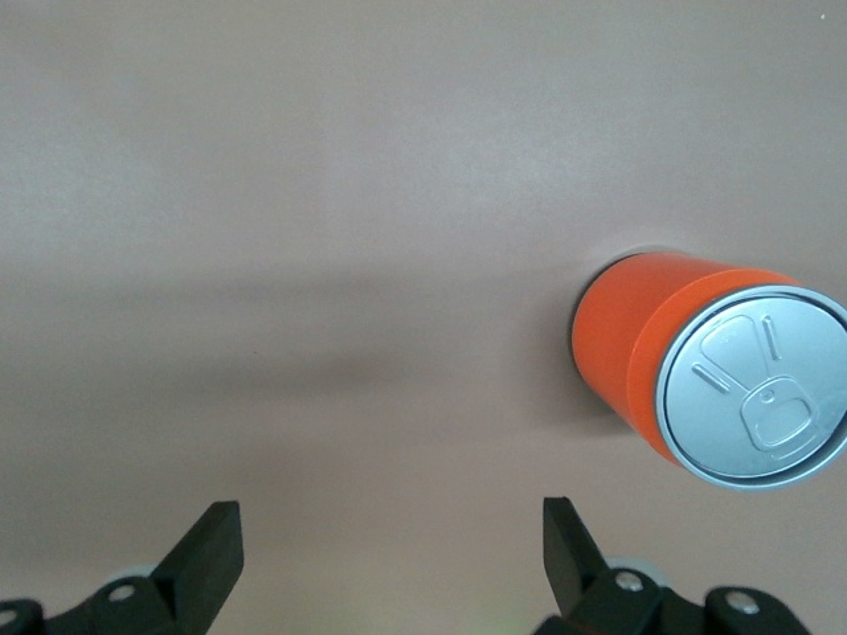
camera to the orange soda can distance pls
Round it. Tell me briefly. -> Approximately 0.38 metres.
